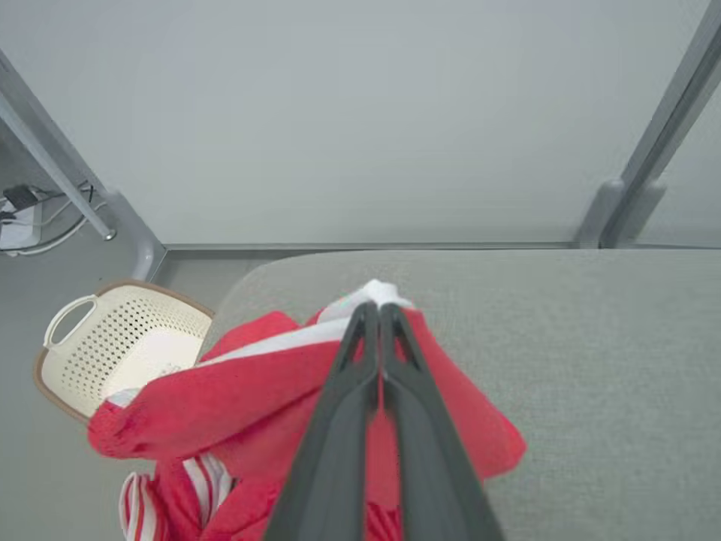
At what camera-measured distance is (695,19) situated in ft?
1.416

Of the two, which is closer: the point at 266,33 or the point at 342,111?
the point at 266,33

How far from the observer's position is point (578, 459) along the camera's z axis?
0.802 ft

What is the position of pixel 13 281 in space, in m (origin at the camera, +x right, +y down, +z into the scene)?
(-0.830, 0.026, 0.909)

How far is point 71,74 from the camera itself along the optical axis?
544 mm

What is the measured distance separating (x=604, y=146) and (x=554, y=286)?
0.386 metres

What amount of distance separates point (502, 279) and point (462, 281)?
0.134 ft

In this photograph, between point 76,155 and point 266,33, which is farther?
point 76,155

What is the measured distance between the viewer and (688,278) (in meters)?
0.338

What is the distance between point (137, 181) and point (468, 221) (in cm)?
62.1

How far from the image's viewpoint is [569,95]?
0.523 metres

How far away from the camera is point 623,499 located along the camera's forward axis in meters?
0.225

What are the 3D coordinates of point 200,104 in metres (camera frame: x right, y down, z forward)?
(-0.238, -0.249, 0.572)

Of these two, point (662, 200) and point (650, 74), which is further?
point (662, 200)

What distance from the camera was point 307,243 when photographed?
31.46 inches

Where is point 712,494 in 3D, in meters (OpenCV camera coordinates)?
(0.239, 0.153, 0.217)

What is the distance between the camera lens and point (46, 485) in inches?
23.68

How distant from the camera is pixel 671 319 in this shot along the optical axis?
0.307 meters

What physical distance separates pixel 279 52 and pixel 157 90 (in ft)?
0.639

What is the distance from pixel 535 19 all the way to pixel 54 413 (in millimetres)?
1012

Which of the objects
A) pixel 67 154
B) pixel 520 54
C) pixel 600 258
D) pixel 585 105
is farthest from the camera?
pixel 67 154

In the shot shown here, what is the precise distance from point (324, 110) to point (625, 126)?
0.474m

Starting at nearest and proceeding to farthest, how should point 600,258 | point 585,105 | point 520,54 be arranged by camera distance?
1. point 600,258
2. point 520,54
3. point 585,105
